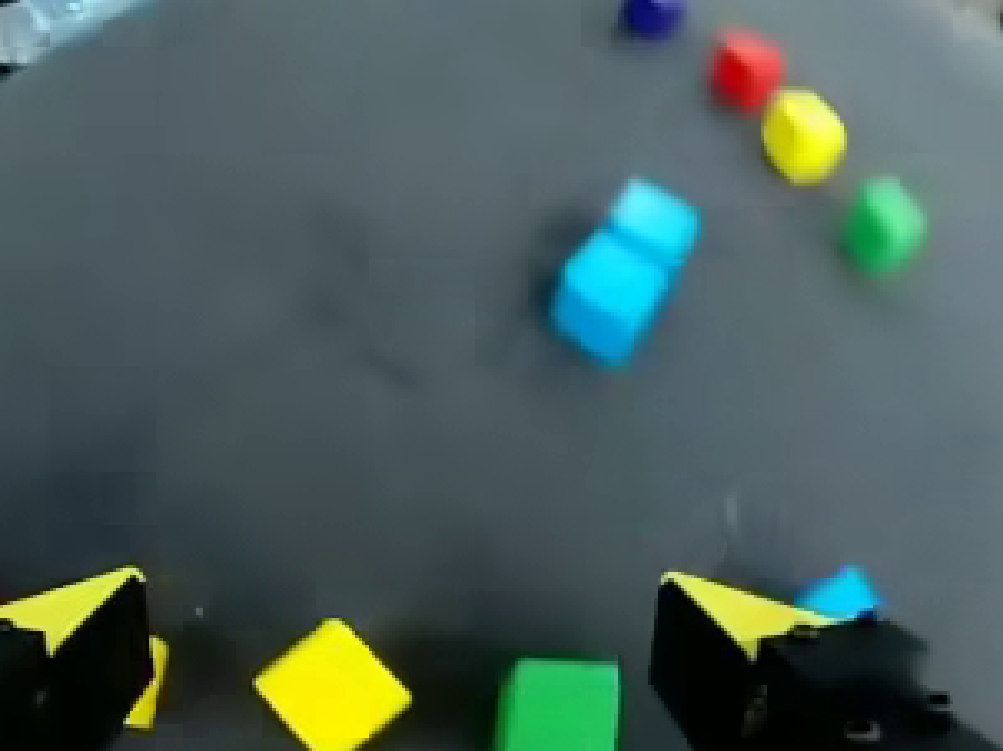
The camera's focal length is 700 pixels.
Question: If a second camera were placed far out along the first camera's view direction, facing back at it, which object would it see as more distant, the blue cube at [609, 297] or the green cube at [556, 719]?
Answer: The green cube

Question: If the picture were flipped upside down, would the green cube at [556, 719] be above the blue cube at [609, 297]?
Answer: Yes

